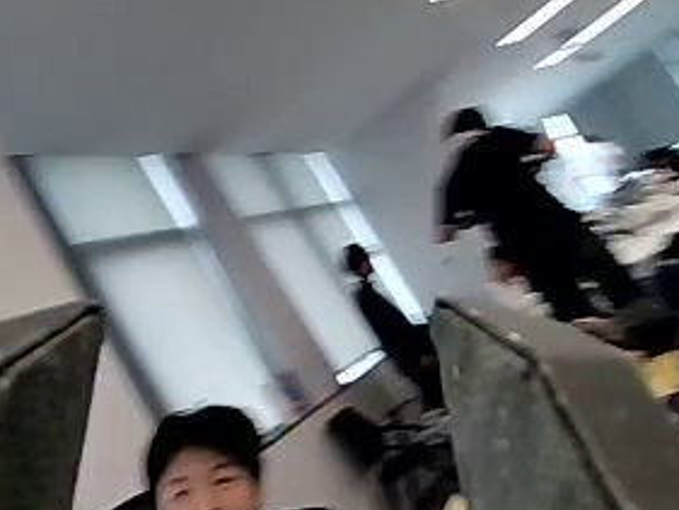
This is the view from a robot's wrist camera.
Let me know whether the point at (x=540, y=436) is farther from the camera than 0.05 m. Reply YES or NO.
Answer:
YES
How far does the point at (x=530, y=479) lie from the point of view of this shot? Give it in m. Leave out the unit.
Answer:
0.074
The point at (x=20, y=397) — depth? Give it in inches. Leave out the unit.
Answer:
2.8
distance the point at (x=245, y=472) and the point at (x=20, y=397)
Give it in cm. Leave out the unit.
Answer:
113.7
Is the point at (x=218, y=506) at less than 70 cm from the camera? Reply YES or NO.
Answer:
NO
